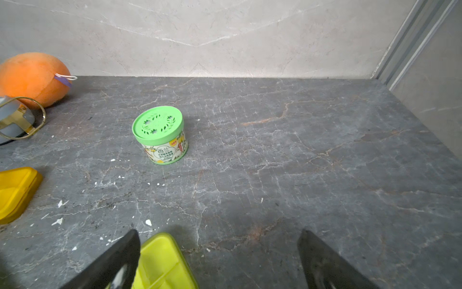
how far to the jar seen at x=160, y=135 from gripper tips in each direction
Answer:
left: 82 millimeters, up: 5 millimeters, forward: 127 millimeters
